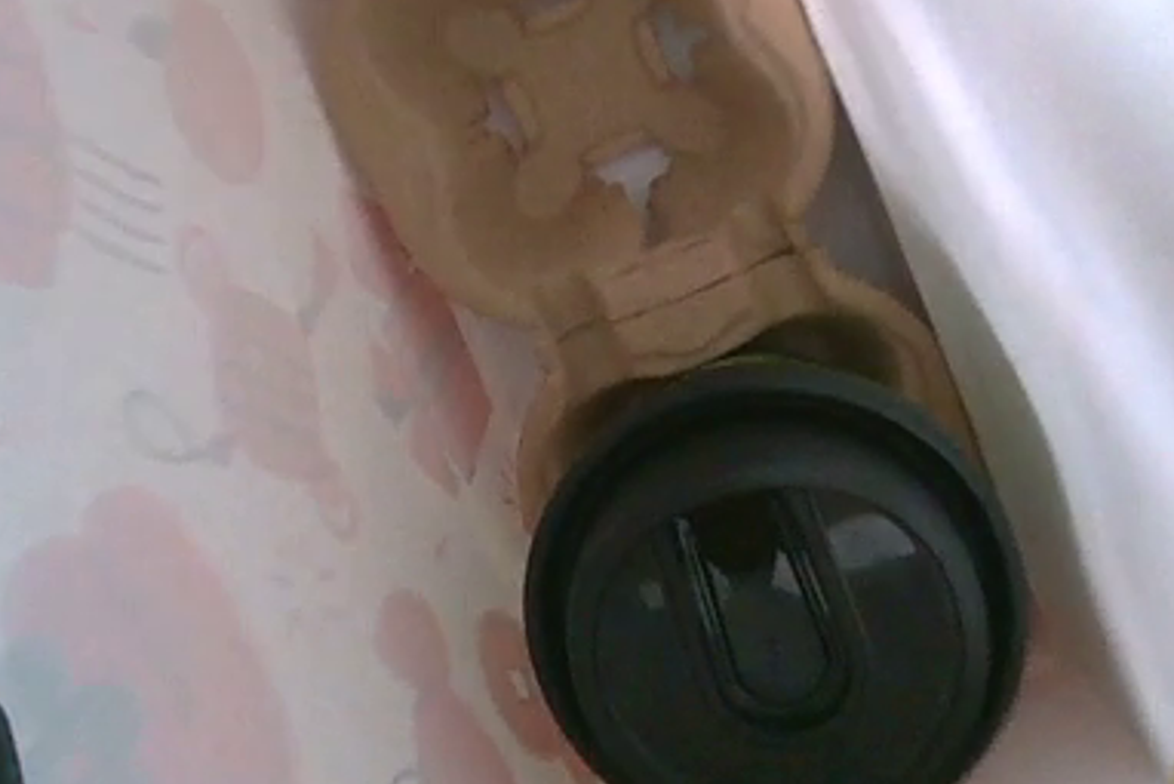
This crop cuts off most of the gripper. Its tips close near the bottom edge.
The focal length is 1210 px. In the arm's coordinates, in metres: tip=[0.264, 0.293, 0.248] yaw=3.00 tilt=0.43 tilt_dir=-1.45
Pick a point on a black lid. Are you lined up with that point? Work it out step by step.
Black lid: at (772, 582)
Going straight down, the gripper lands at: (662, 483)
Gap right in the picture ≈ 0.018 m
Gap up in the picture ≈ -0.018 m
Picture right, in the arm's axes = (cos(yaw), sin(yaw)) = (cos(3.00), sin(3.00)) = (-0.990, 0.141)
Picture up, in the arm's axes = (-sin(yaw), cos(yaw)) = (-0.141, -0.990)
Move = gap right × picture right + gap up × picture up = 0.018 × (-0.990, 0.141) + (-0.018) × (-0.141, -0.990) = (-0.015, 0.020) m
New position = tip + move = (0.264, 0.293) + (-0.015, 0.020) = (0.249, 0.313) m
Length of the move = √((-0.015)² + 0.020²) = 0.025 m
Lined up (within 0.02 m)? 0.025 ≥ 0.02, so no
